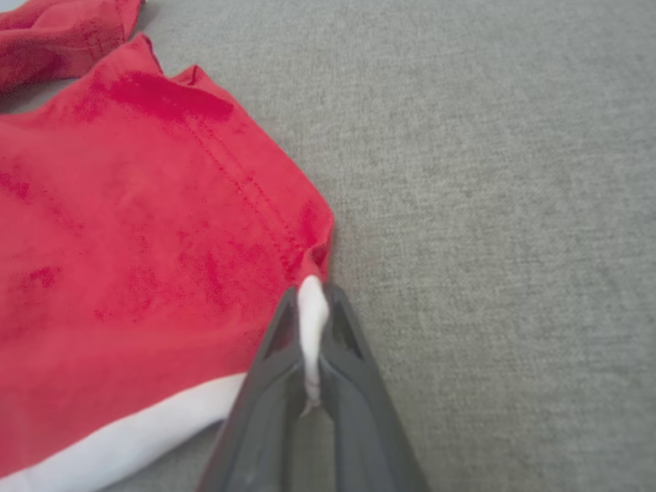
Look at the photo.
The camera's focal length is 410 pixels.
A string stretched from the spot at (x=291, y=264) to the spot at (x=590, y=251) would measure 7.3 centimetres.
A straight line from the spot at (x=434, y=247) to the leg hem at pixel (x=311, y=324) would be 4.0 centimetres long.
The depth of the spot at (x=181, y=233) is 12.0 centimetres.
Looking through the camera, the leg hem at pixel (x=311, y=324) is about 8.7 centimetres away.
